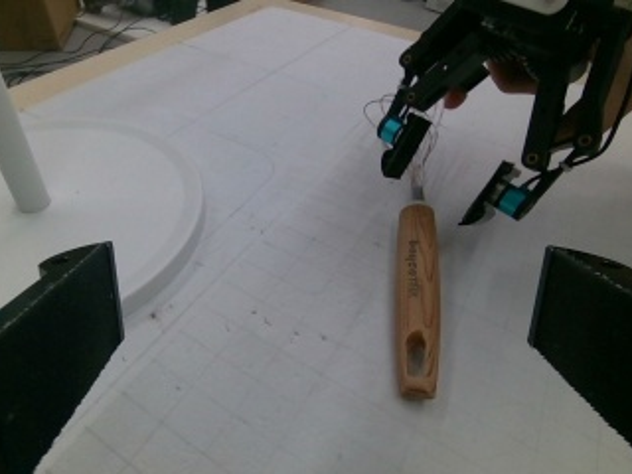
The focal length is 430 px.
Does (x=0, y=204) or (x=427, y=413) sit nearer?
(x=427, y=413)

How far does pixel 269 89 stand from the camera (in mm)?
424

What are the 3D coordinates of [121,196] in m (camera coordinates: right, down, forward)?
(-0.127, -0.026, 0.270)

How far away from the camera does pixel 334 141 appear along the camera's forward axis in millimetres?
364

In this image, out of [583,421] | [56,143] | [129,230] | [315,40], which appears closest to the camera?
[583,421]

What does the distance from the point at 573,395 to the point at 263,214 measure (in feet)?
0.649

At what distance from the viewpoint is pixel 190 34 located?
51.5cm

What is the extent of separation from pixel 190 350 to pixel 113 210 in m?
0.111

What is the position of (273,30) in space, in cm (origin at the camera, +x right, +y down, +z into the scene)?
(-5.6, -26.7, 55.1)

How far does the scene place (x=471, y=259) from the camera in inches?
10.96

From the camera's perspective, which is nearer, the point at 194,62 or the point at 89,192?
the point at 89,192

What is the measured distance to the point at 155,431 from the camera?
0.178 metres

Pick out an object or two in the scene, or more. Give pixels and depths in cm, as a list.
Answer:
- light wooden handle (419, 287): 22.8 cm

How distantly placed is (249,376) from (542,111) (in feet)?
0.631

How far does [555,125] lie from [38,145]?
0.331 metres

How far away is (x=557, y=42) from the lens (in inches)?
8.30

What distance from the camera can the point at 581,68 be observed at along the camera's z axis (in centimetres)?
21.6

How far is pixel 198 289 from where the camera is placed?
23.5 cm
